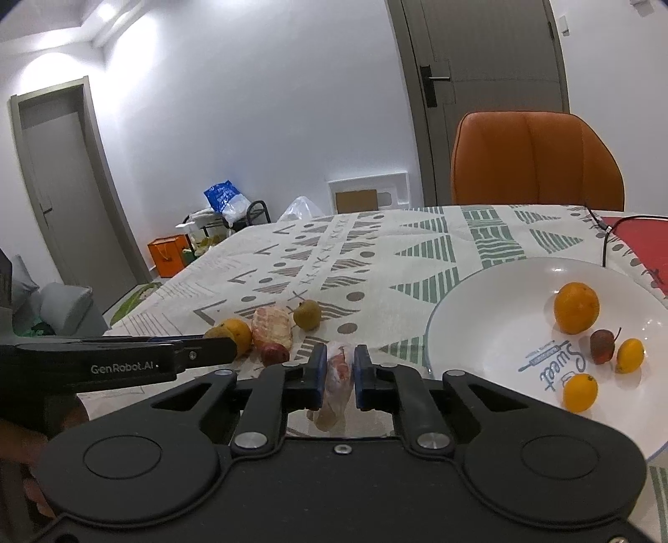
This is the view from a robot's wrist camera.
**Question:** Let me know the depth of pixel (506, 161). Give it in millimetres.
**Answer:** It's 639mm away.

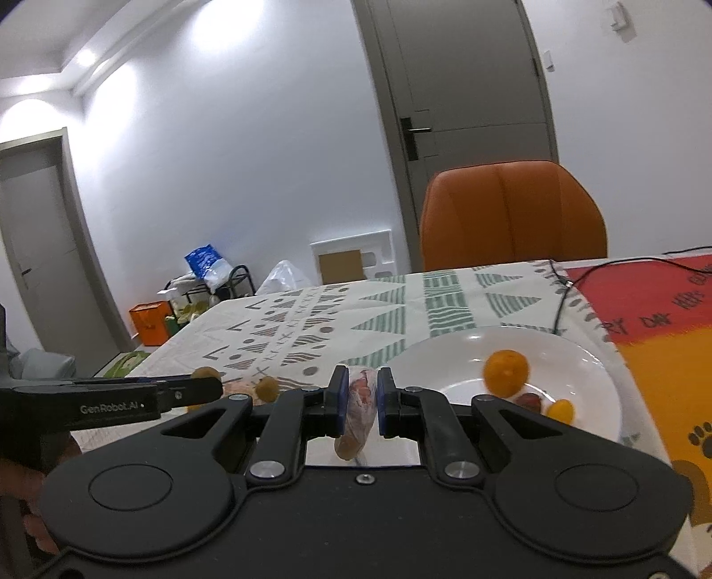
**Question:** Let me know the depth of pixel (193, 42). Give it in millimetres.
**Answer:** It's 1453mm away.

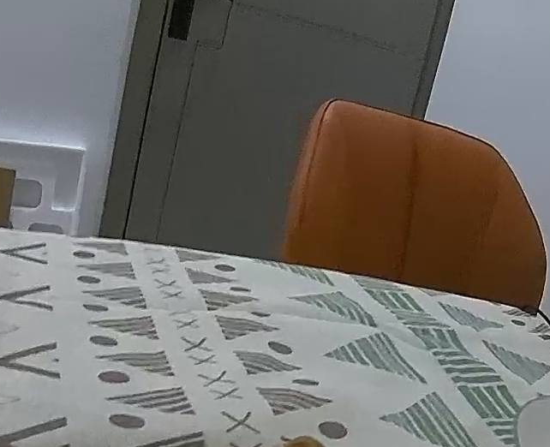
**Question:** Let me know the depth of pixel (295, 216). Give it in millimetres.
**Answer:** It's 801mm away.

